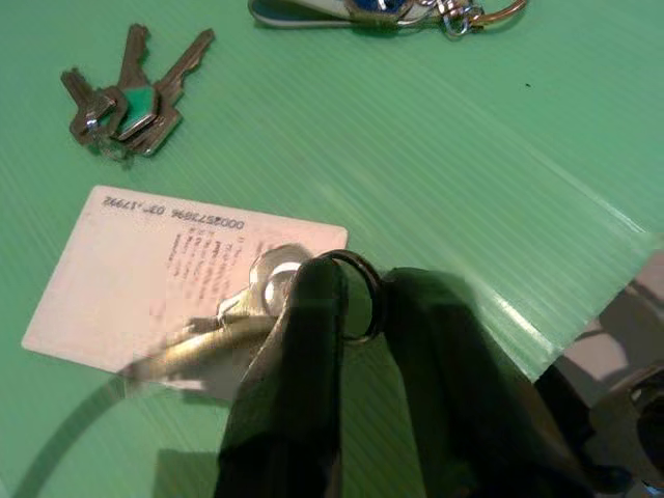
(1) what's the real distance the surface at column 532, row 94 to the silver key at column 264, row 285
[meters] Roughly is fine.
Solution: 0.10 meters
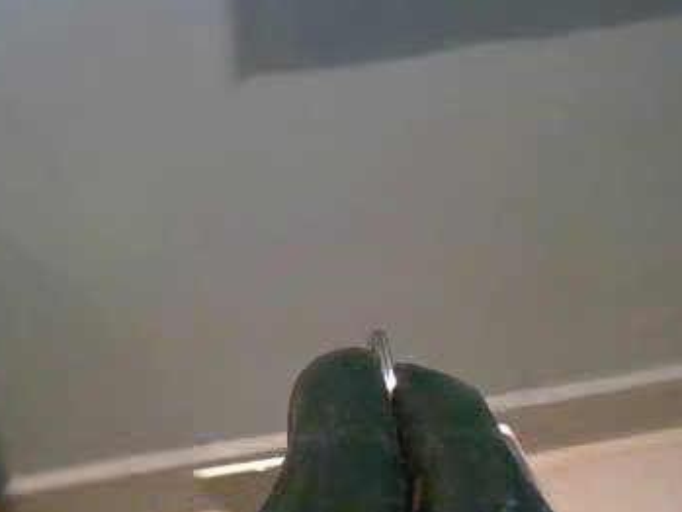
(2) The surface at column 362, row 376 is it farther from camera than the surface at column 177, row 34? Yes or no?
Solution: No
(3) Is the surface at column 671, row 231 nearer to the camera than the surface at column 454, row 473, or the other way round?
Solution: The surface at column 454, row 473
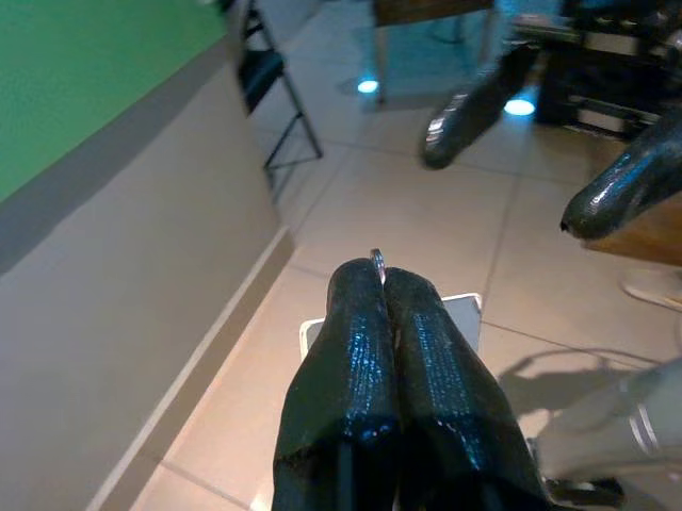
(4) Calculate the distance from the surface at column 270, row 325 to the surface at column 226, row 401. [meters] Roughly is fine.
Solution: 0.20 meters
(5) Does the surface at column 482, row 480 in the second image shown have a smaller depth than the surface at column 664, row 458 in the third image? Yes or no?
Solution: Yes
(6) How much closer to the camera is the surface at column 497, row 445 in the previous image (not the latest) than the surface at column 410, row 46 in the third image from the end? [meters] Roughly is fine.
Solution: 0.07 meters
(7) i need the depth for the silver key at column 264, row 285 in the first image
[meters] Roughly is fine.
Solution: 0.11 meters
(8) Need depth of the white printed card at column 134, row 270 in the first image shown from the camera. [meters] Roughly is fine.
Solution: 0.12 meters
